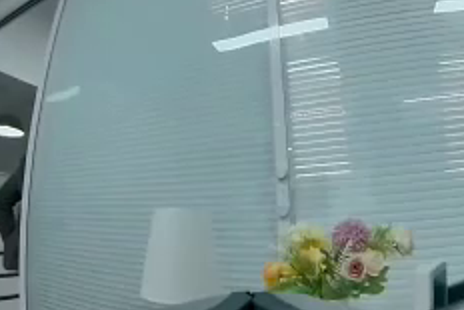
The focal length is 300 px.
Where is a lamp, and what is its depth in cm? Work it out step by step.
Pixel: (179, 273)
Edges: (147, 256), (213, 256)
Apparent span = 213 - 147 = 66 px
Real span ~ 12.3 cm
Depth = focal length * real span / apparent span = 300 * 12.3 / 66 = 55.9 cm
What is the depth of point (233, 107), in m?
0.882
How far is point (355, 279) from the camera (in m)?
0.425
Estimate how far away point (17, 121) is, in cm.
166.6
